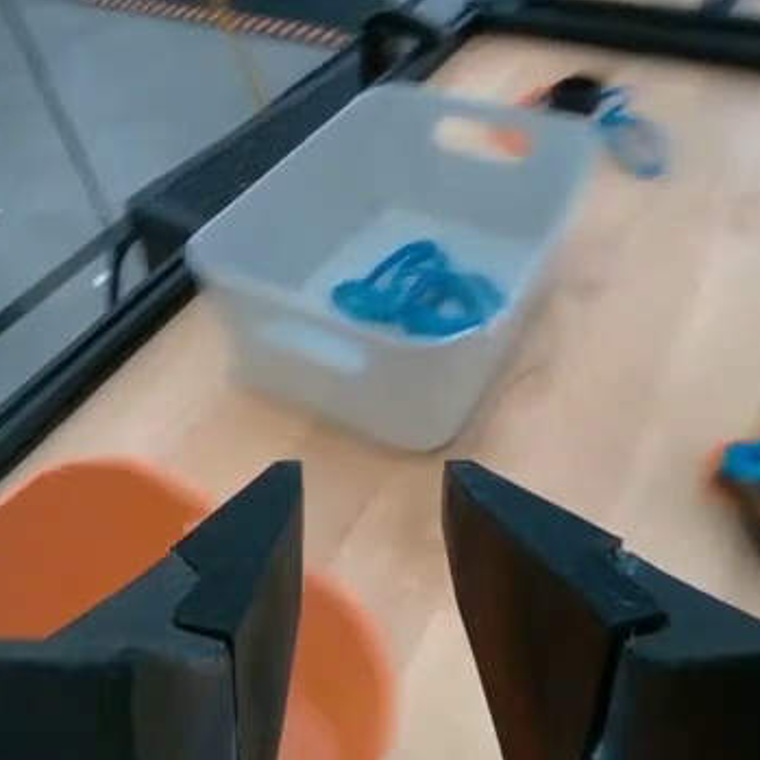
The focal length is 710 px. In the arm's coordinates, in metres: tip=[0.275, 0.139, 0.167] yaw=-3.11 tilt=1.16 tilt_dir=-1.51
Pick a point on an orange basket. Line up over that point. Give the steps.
Orange basket: pixel (40, 558)
Where the gripper would land: (381, 739)
Gap right in the picture ~ -0.115 m
Gap up in the picture ~ 0.072 m
Picture right, in the arm's axes = (cos(yaw), sin(yaw)) = (cos(-3.11), sin(-3.11)) = (-1.000, -0.032)
Picture up, in the arm's axes = (-sin(yaw), cos(yaw)) = (0.032, -1.000)
Move = gap right * picture right + gap up * picture up = -0.115 * (-1.000, -0.032) + 0.072 * (0.032, -1.000) = (0.117, -0.068) m
Target = tip + move = (0.275, 0.139) + (0.117, -0.068) = (0.392, 0.071) m
Distance to move = sqrt(0.117**2 + (-0.068)**2) = 0.135 m
Lined up to begin with (within 0.02 m)? 0.135 >= 0.02, so no
